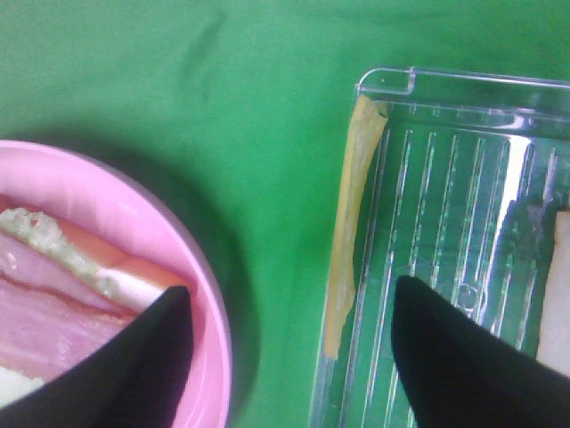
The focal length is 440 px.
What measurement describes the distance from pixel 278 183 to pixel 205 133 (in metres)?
0.046

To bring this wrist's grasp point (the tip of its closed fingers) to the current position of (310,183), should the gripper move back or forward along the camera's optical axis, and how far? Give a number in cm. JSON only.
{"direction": "forward", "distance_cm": 10.7}

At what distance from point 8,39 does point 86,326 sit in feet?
0.520

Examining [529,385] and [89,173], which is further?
[89,173]

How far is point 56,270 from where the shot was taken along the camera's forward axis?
210 millimetres

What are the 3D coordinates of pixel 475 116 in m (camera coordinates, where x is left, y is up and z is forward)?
(-0.091, 0.039, 0.215)

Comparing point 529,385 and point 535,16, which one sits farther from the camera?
point 535,16

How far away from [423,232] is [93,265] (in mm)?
161

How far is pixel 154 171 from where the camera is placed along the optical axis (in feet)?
0.778

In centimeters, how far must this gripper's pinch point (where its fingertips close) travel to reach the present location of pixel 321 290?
11.4

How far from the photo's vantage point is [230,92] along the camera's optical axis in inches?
9.01

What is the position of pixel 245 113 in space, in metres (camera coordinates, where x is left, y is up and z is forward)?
(0.020, 0.043, 0.229)

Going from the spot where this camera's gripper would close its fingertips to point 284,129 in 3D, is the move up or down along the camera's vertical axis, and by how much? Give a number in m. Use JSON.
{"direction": "up", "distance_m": 0.066}

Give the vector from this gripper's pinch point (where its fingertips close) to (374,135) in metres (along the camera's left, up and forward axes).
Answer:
(-0.040, 0.060, 0.081)

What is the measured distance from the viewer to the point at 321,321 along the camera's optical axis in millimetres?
233

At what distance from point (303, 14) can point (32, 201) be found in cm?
17.1

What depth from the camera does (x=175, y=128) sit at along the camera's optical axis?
23.4 centimetres

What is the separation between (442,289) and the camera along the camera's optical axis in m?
0.224

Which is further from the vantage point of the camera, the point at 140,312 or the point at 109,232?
the point at 109,232

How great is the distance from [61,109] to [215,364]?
157 mm

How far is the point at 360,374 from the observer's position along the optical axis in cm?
23.2

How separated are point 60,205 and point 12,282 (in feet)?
0.145

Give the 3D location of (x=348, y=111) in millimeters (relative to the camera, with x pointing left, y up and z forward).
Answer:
(-32, 43, 221)

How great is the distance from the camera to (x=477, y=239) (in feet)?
0.718

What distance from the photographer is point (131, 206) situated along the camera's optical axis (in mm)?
232
